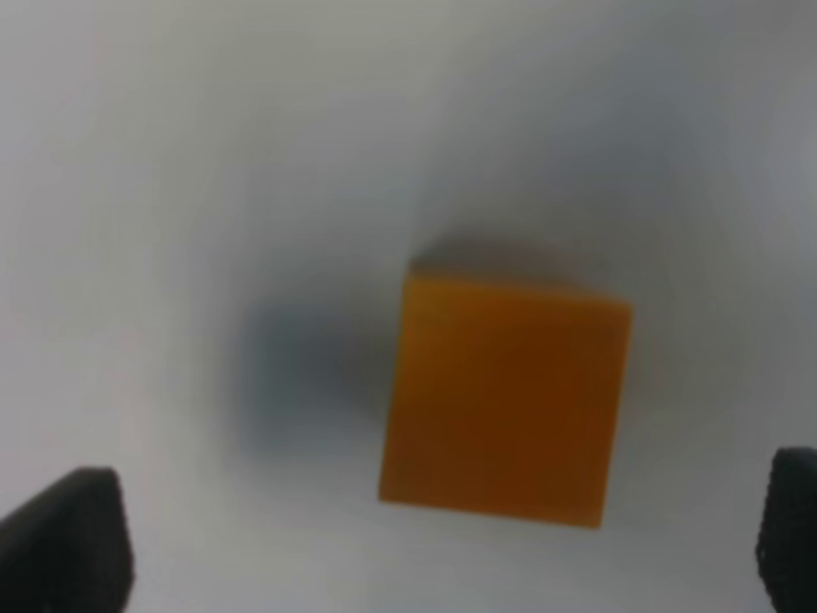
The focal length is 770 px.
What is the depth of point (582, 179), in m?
0.173
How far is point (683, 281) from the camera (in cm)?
17.5
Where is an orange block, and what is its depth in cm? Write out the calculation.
Pixel: (503, 395)
Edge pixels: (394, 380), (618, 409)
Apparent span = √((618 − 394)² + (409 − 380)²) = 226 px
Actual span ≈ 4.0 cm
Depth = focal length × actual span ÷ apparent span = 770 × 4.0 ÷ 226 = 13.6 cm
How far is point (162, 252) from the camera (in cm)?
17.6
